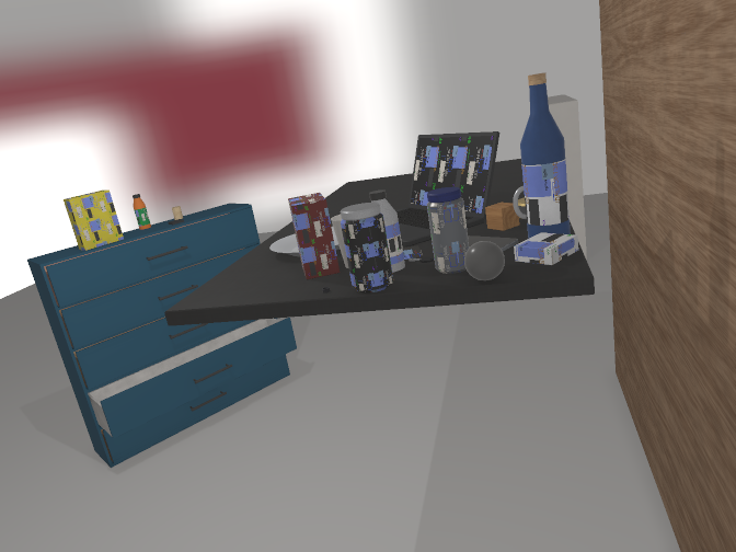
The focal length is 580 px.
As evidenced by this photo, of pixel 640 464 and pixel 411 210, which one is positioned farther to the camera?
pixel 640 464

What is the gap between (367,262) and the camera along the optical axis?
37.81 inches

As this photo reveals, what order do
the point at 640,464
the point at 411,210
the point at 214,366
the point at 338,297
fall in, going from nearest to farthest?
the point at 338,297, the point at 411,210, the point at 640,464, the point at 214,366

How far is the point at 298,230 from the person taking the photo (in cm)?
108.9

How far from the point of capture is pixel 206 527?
1.861 meters

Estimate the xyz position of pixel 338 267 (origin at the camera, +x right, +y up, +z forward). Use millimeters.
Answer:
(-56, 16, 1123)

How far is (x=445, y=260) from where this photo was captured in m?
0.998

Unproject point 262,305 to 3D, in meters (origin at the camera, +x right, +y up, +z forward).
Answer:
(-0.187, -0.051, 1.025)

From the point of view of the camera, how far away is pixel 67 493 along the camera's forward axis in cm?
217.3

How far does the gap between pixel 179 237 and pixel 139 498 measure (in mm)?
997

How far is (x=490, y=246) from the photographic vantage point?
0.916 metres

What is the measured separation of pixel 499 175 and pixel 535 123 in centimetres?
86.2

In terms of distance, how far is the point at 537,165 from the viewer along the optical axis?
1.024 m

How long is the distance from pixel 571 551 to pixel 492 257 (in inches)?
40.74

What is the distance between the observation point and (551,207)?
1.041 meters

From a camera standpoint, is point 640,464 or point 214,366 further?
point 214,366

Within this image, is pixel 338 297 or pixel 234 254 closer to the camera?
pixel 338 297

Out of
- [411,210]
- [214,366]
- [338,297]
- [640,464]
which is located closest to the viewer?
[338,297]

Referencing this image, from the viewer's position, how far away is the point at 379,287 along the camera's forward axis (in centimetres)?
97.5

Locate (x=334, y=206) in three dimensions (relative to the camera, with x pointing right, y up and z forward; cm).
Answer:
(-10.6, 22.1, 183.8)

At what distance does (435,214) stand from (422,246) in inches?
9.11

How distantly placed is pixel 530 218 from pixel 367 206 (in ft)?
1.046

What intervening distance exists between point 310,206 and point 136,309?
1461 mm
